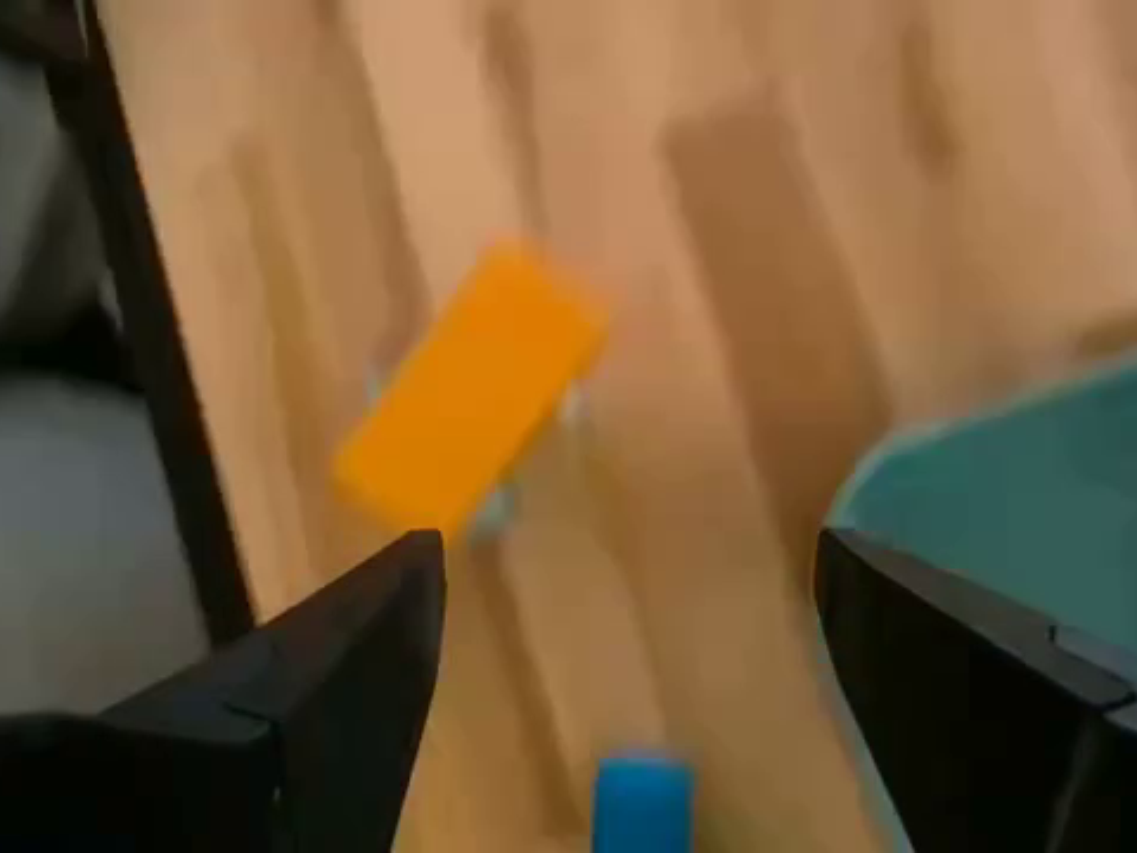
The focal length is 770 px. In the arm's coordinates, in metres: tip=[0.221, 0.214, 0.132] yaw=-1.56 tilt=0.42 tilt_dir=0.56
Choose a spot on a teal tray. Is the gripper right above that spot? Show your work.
Teal tray: at (1121, 496)
Going straight down, the gripper lands at: (701, 483)
Error right in the picture ≈ 0.123 m
Error up in the picture ≈ -0.001 m
Picture right, in the arm's axes = (cos(yaw), sin(yaw)) = (cos(-1.56), sin(-1.56)) = (0.011, -1.000)
Picture up, in the arm's axes = (-sin(yaw), cos(yaw)) = (1.000, 0.011)
Move = error right * picture right + error up * picture up = 0.123 * (0.011, -1.000) + (-0.001) * (1.000, 0.011) = (0.000, -0.123) m
Goal = tip + move = (0.221, 0.214) + (0.000, -0.123) = (0.221, 0.091) m
Length of the move = sqrt(0.000^2 + (-0.123)^2) = 0.123 m
Lined up (within 0.02 m)? 0.123 >= 0.02, so no
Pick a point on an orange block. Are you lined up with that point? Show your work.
Orange block: at (474, 387)
Going straight down, the gripper lands at: (701, 483)
Error right in the picture ≈ -0.038 m
Error up in the picture ≈ 0.026 m
Picture right, in the arm's axes = (cos(yaw), sin(yaw)) = (cos(-1.56), sin(-1.56)) = (0.011, -1.000)
Picture up, in the arm's axes = (-sin(yaw), cos(yaw)) = (1.000, 0.011)
Move = error right * picture right + error up * picture up = -0.038 * (0.011, -1.000) + 0.026 * (1.000, 0.011) = (0.026, 0.038) m
Goal = tip + move = (0.221, 0.214) + (0.026, 0.038) = (0.247, 0.252) m
Length of the move = sqrt(0.026^2 + 0.038^2) = 0.046 m
Lined up (within 0.02 m)? 0.046 >= 0.02, so no
